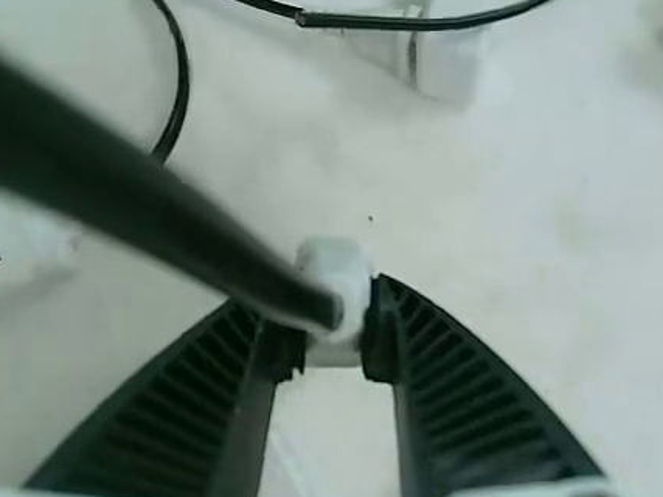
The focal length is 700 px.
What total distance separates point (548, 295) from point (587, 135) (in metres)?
0.055

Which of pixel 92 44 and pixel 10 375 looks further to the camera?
pixel 92 44

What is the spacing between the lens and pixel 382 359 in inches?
4.77

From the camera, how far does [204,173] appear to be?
0.734ft

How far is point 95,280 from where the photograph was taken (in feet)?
0.704

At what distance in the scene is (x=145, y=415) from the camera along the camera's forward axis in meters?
0.097

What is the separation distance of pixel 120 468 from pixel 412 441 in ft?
0.120

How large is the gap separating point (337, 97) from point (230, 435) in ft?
0.506

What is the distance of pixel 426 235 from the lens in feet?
0.700

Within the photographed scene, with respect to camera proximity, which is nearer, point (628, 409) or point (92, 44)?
point (628, 409)

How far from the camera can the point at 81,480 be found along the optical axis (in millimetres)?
85

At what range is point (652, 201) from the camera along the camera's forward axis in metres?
0.213

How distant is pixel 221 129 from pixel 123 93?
1.40 inches

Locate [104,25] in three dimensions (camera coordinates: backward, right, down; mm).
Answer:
(-242, -78, -77)

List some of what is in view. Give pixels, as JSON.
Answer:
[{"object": "plug", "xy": [328, 278]}]

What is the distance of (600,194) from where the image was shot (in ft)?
0.704

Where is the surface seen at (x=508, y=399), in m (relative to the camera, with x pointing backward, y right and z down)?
(-0.098, 0.025, 0.021)
